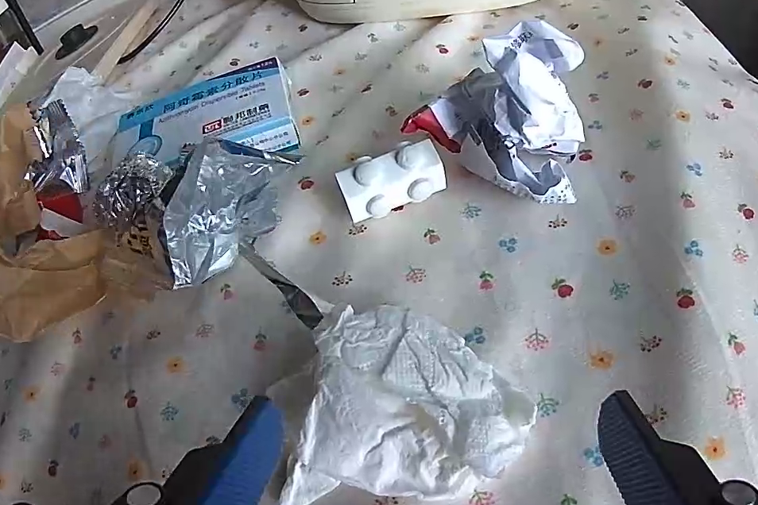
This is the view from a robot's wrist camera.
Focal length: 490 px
(1) Would a small pan to the left move the floral cloth at (717, 279) closer to the edge of the picture?
[A] no
[B] yes
Solution: B
(2) If you stood in front of the camera looking at it, would the floral cloth at (717, 279) be on your left?
[A] no
[B] yes
Solution: B
(3) If the camera pans right, will the crumpled paper at (519, 112) drift toward the middle of the frame?
[A] yes
[B] no
Solution: A
